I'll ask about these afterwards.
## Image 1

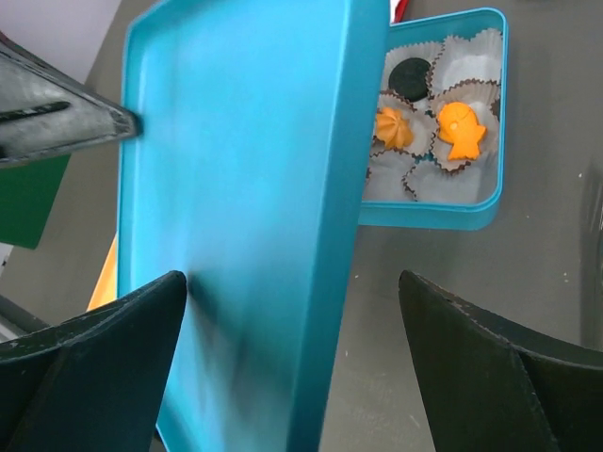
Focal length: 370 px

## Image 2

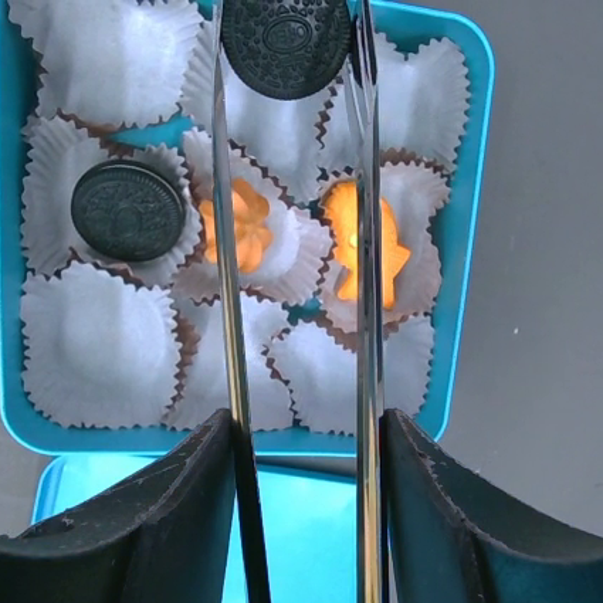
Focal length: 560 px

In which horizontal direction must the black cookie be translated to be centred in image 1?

left

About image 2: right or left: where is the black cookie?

left

